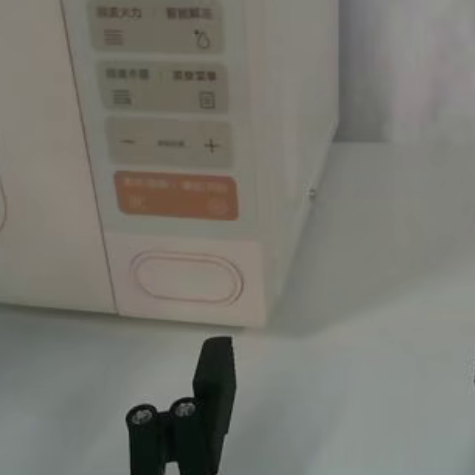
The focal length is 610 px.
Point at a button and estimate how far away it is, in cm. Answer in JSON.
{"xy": [190, 277], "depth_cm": 30.0}
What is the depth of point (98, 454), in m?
0.256
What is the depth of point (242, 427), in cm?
27.0
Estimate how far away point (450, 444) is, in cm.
26.1
